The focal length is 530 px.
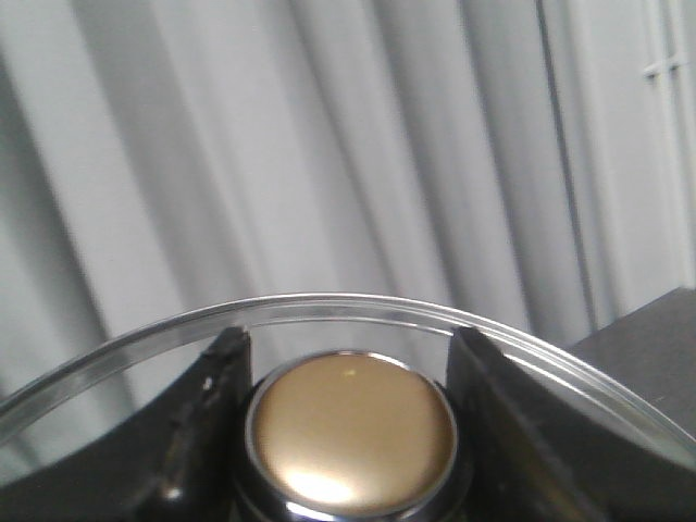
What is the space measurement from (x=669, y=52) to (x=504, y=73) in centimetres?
25.9

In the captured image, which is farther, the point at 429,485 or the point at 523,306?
the point at 523,306

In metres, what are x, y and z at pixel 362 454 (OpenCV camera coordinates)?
(0.002, 0.035, 0.087)

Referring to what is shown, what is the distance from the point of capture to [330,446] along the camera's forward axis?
0.289 feet

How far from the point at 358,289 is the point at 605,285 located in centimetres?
43.5

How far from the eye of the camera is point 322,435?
9.0cm

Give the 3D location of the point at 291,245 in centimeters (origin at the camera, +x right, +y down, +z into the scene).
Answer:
(-6.3, 0.7, 59.5)

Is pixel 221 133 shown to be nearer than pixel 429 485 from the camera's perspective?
No

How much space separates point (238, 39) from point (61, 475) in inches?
20.51

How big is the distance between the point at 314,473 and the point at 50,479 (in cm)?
3.7

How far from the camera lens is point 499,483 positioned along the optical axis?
8.3cm

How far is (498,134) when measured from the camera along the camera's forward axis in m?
0.72

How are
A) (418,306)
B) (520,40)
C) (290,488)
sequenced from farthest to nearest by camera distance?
(520,40) → (418,306) → (290,488)

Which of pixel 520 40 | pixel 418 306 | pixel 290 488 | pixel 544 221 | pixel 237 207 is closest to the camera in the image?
pixel 290 488

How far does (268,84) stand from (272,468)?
50.3cm

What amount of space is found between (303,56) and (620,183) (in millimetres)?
515

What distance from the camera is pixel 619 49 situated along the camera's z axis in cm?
75.1

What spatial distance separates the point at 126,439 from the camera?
0.236ft

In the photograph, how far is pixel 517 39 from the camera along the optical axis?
2.290 feet

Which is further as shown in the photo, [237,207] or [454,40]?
[454,40]

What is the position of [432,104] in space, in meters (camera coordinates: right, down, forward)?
(0.104, -0.168, 0.672)

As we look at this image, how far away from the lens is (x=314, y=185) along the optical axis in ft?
1.89

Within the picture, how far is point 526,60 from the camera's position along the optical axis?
2.319 ft
